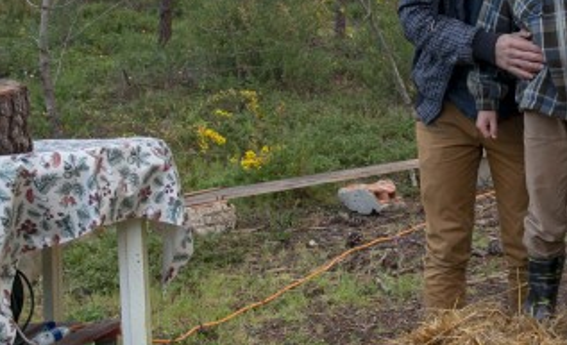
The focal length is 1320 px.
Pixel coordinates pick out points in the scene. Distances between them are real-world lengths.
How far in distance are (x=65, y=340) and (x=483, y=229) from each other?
2.73 metres

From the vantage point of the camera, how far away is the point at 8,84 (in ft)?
14.0

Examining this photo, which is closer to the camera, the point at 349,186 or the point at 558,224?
the point at 558,224

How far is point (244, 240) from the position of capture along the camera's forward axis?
6.79 meters

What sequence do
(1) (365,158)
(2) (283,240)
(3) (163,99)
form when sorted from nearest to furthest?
1. (2) (283,240)
2. (1) (365,158)
3. (3) (163,99)

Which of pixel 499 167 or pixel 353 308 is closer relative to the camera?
pixel 499 167

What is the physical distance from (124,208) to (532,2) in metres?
1.46

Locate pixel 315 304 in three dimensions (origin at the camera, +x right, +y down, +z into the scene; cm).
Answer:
(14, 55, 554)

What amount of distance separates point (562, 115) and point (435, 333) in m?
0.71

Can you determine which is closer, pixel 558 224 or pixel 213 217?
pixel 558 224

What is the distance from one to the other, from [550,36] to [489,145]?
0.52m

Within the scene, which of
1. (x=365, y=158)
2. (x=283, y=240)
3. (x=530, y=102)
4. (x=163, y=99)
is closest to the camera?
(x=530, y=102)

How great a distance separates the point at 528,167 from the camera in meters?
3.79

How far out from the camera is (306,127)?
916 centimetres

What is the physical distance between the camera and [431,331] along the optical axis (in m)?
3.69

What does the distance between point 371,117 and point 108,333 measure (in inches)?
206

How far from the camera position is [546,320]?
3803 mm

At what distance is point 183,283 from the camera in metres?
6.07

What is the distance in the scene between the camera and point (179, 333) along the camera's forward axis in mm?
5235

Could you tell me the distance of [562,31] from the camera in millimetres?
3603

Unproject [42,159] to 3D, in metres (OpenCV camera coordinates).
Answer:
(-0.72, -0.04, 4.06)

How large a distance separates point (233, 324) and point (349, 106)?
4.96 m

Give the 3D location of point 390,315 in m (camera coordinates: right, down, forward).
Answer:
(0.43, 0.57, 5.27)
